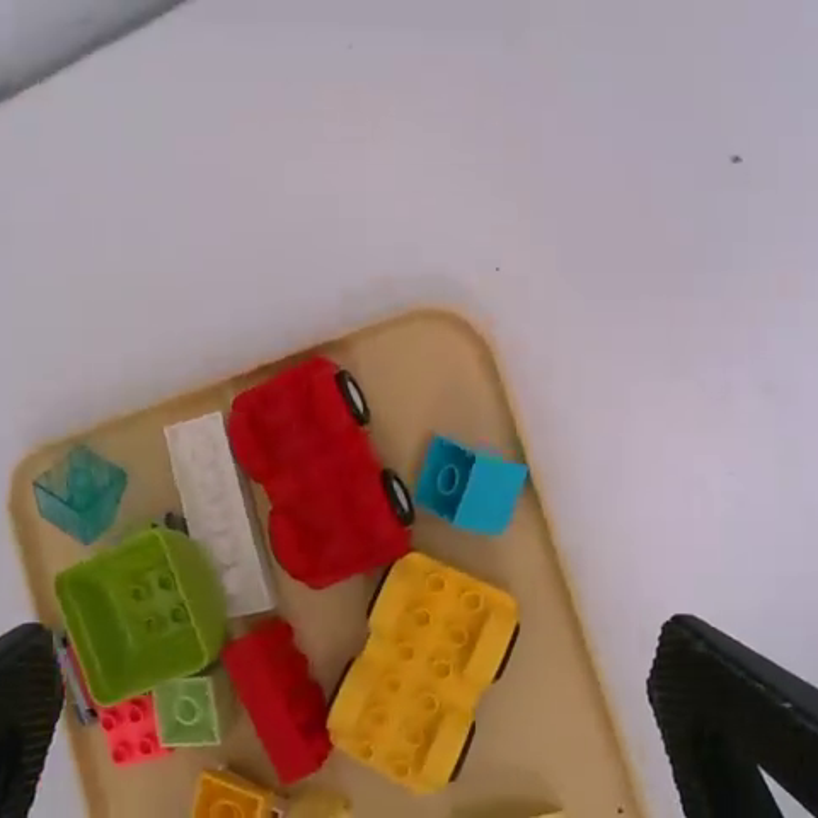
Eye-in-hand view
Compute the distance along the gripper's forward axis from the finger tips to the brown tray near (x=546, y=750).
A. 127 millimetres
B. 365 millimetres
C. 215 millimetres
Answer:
A
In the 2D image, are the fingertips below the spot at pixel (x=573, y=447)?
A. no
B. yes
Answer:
B
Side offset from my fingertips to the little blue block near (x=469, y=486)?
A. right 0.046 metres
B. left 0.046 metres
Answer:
A
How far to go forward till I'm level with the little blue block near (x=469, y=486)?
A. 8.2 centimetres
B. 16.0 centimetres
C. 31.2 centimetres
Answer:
B
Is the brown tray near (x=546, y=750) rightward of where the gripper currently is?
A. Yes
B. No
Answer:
A
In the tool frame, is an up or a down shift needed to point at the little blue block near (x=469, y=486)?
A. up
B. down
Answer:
B
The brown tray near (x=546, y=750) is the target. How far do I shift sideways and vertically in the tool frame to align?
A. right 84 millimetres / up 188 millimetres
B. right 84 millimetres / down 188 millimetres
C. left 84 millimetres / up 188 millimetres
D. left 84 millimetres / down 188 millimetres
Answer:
B
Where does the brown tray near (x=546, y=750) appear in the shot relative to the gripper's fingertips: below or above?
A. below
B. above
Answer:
A
